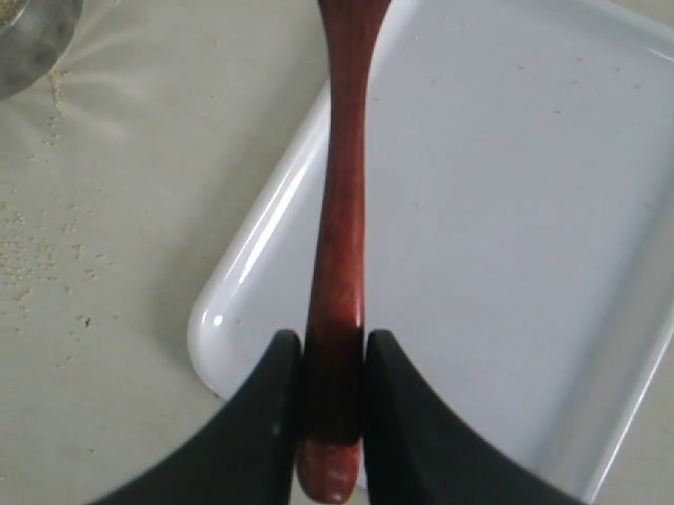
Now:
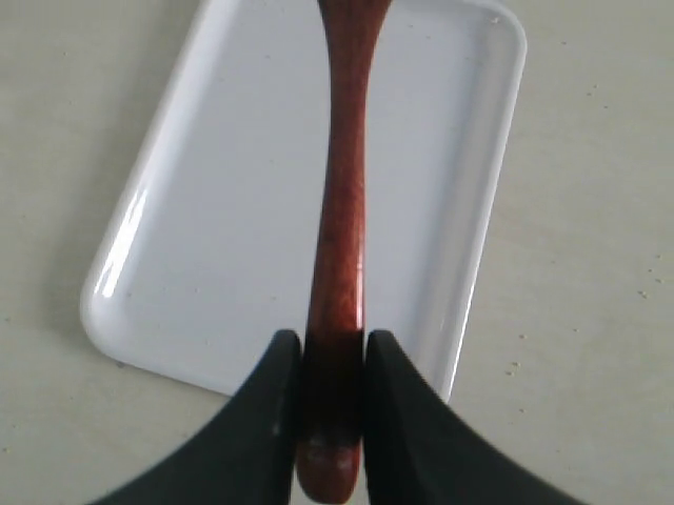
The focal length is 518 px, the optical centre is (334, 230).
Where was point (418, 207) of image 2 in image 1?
[580, 295]
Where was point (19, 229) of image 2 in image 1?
[143, 226]
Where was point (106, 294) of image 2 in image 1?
[216, 315]
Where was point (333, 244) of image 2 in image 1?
moved
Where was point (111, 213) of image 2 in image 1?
[235, 227]
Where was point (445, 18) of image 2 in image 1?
[663, 67]
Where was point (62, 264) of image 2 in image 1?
[178, 272]
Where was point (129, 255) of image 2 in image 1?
[245, 278]
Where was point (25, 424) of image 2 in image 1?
[114, 431]
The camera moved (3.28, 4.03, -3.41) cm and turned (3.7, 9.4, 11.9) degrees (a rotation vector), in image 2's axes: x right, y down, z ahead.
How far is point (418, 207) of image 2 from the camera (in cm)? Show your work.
In image 1: (580, 295)
Lens distortion: small
With the camera's turn undone = (580, 295) rotated by (-3.7, -9.4, -11.9) degrees = (495, 283)
Disparity in x = 495 - 418 = 77 px
Pixels from centre = 495 - 334 = 161 px
Depth = (focal length * move right - pixels from centre * move ahead) / disparity = (518 * 3.28 - 161 * (-3.41)) / 77 = (1699.04 - (-549.01)) / 77 = 2248.05 / 77 = 29.2 cm
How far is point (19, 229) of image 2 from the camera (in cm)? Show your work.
In image 1: (143, 226)
Lens distortion: small
With the camera's turn undone = (143, 226) rotated by (-3.7, -9.4, -11.9) degrees = (46, 312)
Disparity in y = 312 - 229 = 83 px
Pixels from centre = 312 - 230 = 82 px
Depth = (focal length * move down - pixels from centre * move ahead) / disparity = (518 * 4.03 - 82 * (-3.41)) / 83 = (2087.54 - (-279.62)) / 83 = 2367.16 / 83 = 28.5 cm
